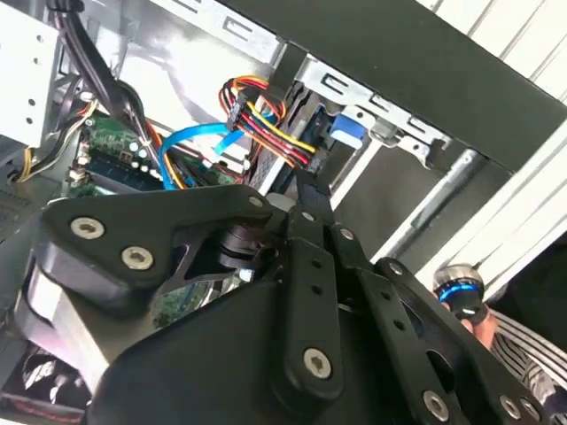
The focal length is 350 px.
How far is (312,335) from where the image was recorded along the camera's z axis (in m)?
0.068

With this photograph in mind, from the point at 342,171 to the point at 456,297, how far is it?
316 mm

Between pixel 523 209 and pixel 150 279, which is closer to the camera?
pixel 150 279

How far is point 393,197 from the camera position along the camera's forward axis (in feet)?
0.833

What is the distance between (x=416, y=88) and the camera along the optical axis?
15.1cm

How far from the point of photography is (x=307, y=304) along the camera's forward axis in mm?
76

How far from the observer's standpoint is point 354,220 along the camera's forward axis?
30.6cm

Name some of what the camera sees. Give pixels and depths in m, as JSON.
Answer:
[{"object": "blue bracket", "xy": [347, 129], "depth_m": 0.174}]

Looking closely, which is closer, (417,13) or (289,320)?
(289,320)

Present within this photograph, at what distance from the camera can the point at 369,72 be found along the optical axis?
0.482ft

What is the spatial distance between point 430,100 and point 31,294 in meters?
0.157

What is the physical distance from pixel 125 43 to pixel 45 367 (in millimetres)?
314

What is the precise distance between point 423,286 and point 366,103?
0.087 meters

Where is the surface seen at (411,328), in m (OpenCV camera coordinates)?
(0.032, 0.029, 0.086)

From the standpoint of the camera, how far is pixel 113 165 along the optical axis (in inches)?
13.02

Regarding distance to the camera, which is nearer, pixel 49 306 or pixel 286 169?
pixel 49 306

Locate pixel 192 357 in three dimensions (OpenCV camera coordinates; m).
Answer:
(-0.016, 0.026, 0.062)

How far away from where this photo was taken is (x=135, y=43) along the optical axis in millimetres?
297
